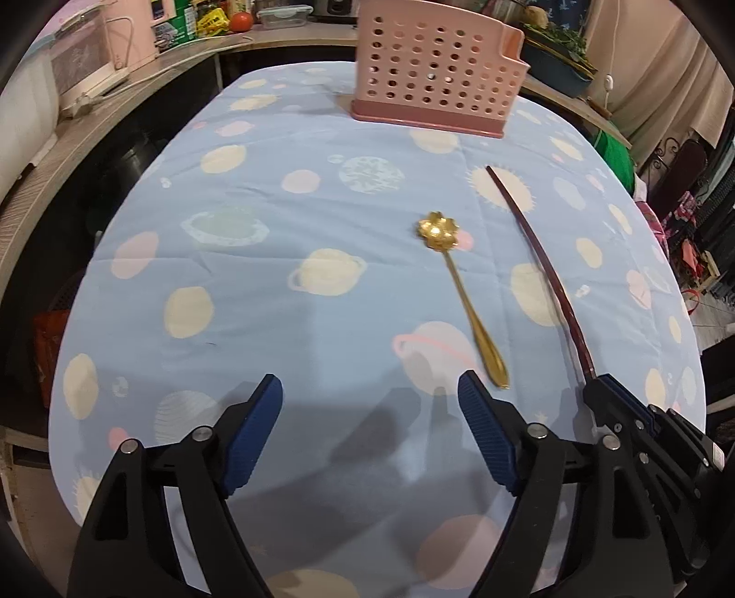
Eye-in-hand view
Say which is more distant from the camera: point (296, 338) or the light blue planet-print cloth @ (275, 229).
The light blue planet-print cloth @ (275, 229), it's more distant.

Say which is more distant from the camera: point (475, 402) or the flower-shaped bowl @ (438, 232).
The flower-shaped bowl @ (438, 232), it's more distant.

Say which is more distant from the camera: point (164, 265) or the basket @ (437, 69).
The basket @ (437, 69), it's more distant.

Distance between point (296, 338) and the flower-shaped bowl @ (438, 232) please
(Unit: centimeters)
approx 11.1cm

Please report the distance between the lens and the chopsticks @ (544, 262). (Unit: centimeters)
That's 18.7cm.

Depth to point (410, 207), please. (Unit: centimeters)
19.8cm from the camera.

